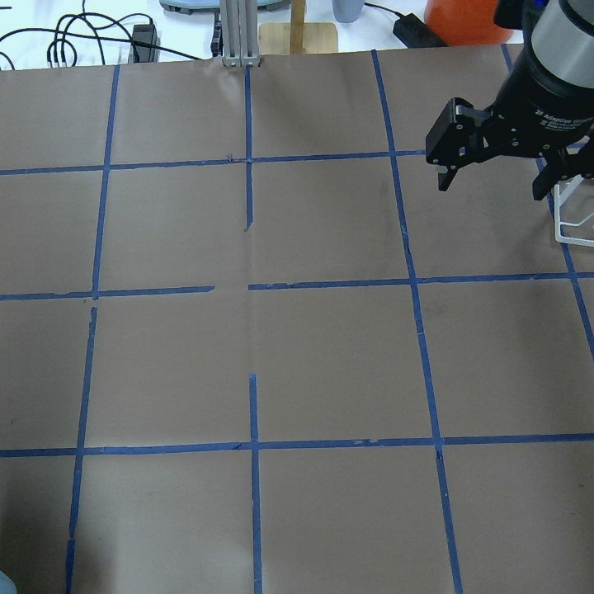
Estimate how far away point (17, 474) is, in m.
0.788
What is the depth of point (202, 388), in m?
0.823
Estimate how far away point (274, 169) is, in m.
0.973
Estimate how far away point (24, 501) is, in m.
0.771
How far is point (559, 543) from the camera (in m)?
0.718
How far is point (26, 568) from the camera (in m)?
0.739
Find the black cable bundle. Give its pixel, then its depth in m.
(139, 35), 1.215 m
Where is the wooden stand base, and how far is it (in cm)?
(296, 35), 113.9 cm
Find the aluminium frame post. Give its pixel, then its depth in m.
(240, 18), 0.971 m
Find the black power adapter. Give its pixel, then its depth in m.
(412, 31), 1.156 m
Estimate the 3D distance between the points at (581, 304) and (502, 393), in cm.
18.8
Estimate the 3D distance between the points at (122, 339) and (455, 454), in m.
0.494
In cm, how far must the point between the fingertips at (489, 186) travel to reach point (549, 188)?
5.3
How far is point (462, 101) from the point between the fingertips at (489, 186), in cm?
12.0
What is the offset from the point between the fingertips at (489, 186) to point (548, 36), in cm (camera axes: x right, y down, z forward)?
-3.9, -6.6, -18.0
